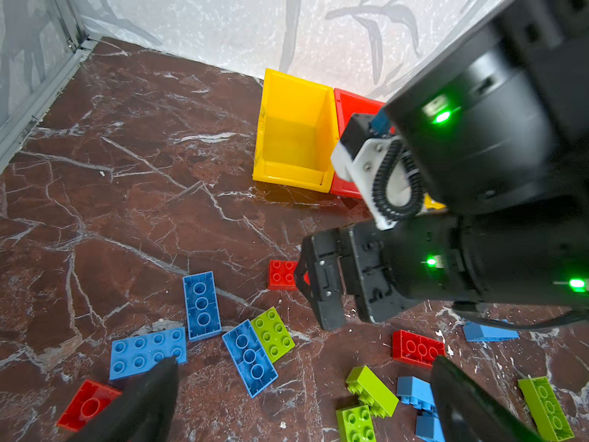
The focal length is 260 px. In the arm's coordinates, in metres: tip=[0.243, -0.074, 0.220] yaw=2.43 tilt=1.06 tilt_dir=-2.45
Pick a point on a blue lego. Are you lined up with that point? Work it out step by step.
Blue lego: pixel (255, 368)
Spot straight below the gripper: (243, 393)
Error right in the image ≈ 0.009 m
Error up in the image ≈ 0.021 m
Image right, in the arm's axes = (cos(yaw), sin(yaw)) = (cos(2.43), sin(2.43)) = (-0.757, 0.653)
Image up, in the arm's axes = (-sin(yaw), cos(yaw)) = (-0.653, -0.757)
Move = error right * image right + error up * image up = 0.009 * (-0.757, 0.653) + 0.021 * (-0.653, -0.757) = (-0.021, -0.010) m
Target = tip + move = (0.243, -0.074) + (-0.021, -0.010) = (0.222, -0.084) m
Distance to move = sqrt((-0.021)^2 + (-0.010)^2) = 0.023 m
Lined up (within 0.02 m)? 0.023 >= 0.02, so no
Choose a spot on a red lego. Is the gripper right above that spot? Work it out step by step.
Red lego: pixel (93, 396)
Spot straight below the gripper: (243, 393)
Error right in the image ≈ -0.130 m
Error up in the image ≈ -0.002 m
Image right, in the arm's axes = (cos(yaw), sin(yaw)) = (cos(2.43), sin(2.43)) = (-0.757, 0.653)
Image up, in the arm's axes = (-sin(yaw), cos(yaw)) = (-0.653, -0.757)
Move = error right * image right + error up * image up = -0.130 * (-0.757, 0.653) + (-0.002) * (-0.653, -0.757) = (0.100, -0.083) m
Target = tip + move = (0.243, -0.074) + (0.100, -0.083) = (0.343, -0.157) m
Distance to move = sqrt(0.100^2 + (-0.083)^2) = 0.130 m
Lined up (within 0.02 m)? 0.130 >= 0.02, so no
